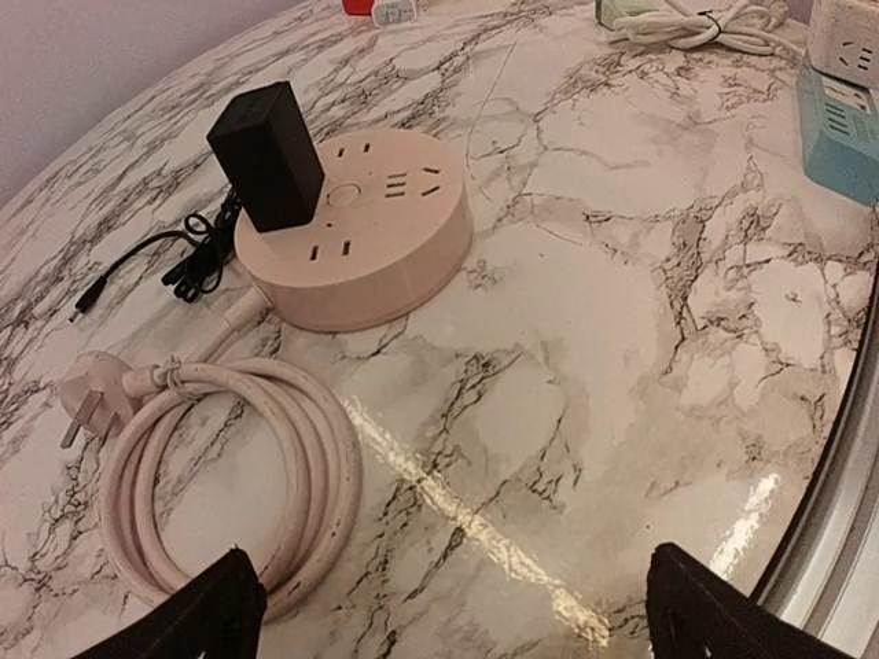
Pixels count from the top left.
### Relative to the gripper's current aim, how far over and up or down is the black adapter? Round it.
left 7 cm; up 9 cm

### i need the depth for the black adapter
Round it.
about 14 cm

